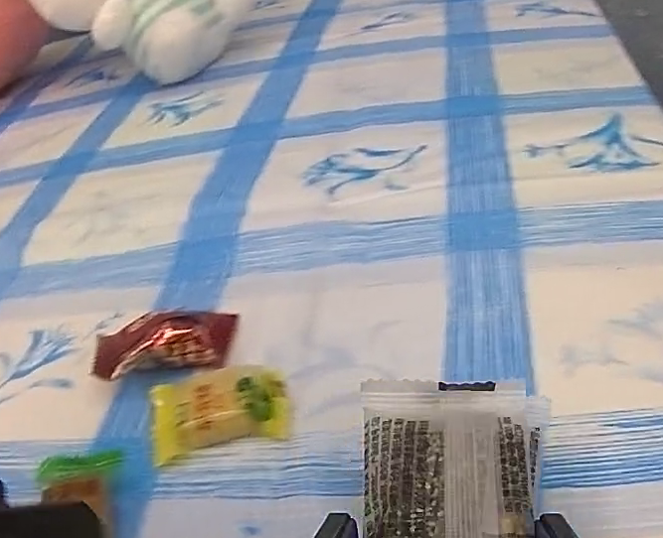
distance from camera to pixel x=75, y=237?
13.9 inches
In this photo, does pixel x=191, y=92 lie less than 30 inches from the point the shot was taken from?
Yep
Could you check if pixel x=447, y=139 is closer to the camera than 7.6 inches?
Nope
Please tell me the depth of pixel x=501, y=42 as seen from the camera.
17.8 inches
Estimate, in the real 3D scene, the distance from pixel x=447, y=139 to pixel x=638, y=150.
3.6 inches
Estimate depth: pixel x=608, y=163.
12.2 inches
